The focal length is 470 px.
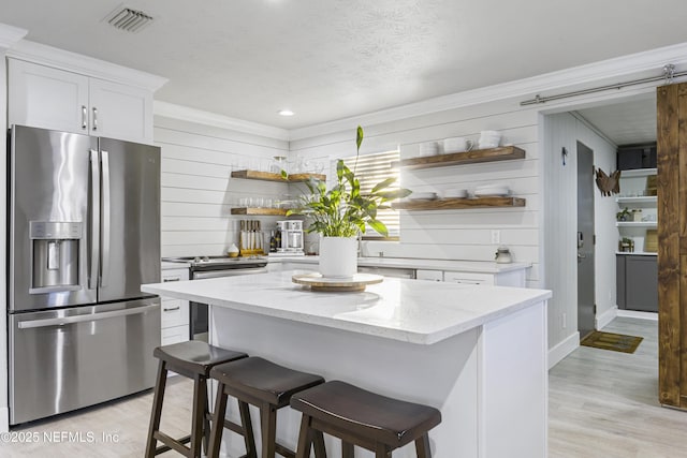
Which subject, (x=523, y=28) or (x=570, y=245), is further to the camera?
(x=570, y=245)

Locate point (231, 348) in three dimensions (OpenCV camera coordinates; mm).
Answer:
(-581, 618, 2422)

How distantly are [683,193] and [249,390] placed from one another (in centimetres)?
302

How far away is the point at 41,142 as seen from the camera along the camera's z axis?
2959 millimetres

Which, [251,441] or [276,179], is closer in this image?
[251,441]

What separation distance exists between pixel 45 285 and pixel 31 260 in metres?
0.19

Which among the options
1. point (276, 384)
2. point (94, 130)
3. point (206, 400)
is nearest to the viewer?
point (276, 384)

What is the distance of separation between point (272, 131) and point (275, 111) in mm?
797

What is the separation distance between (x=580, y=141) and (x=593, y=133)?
2.44 feet

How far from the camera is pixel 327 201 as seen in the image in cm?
220

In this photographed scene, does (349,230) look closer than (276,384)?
No

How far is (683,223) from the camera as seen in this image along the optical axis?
10.1 ft

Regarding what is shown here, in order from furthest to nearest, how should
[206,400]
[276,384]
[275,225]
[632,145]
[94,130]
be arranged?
[632,145] → [275,225] → [94,130] → [206,400] → [276,384]

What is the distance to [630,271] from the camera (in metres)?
6.57

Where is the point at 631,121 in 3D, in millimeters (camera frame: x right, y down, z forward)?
(3265, -1216, 5293)

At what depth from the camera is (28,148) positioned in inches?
115

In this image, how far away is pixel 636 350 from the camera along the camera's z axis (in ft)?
15.5

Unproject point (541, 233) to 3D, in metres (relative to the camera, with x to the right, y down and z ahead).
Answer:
(1.64, 0.04, 3.87)

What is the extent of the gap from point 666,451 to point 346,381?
1.97 m

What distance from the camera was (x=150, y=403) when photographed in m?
3.36

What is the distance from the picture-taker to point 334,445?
1994mm

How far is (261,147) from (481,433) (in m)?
4.42

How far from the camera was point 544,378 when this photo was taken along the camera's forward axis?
203cm
